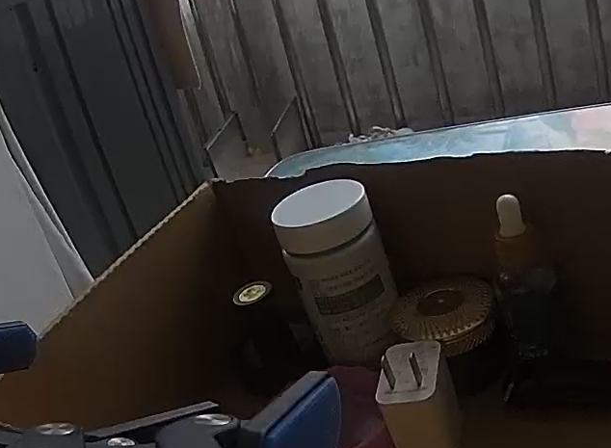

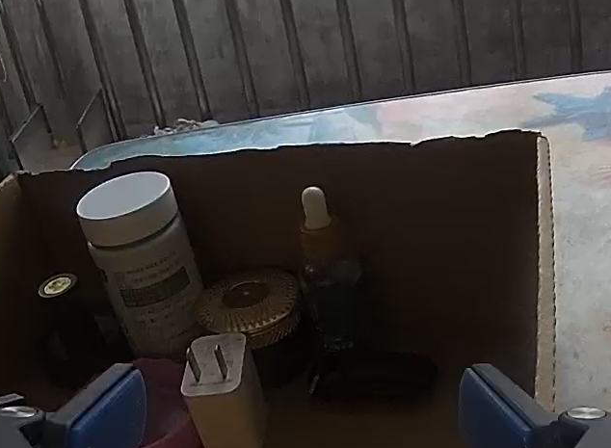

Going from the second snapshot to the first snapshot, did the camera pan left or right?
left
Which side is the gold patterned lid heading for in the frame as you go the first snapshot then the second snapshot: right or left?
left
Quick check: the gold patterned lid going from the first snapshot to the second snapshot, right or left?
left
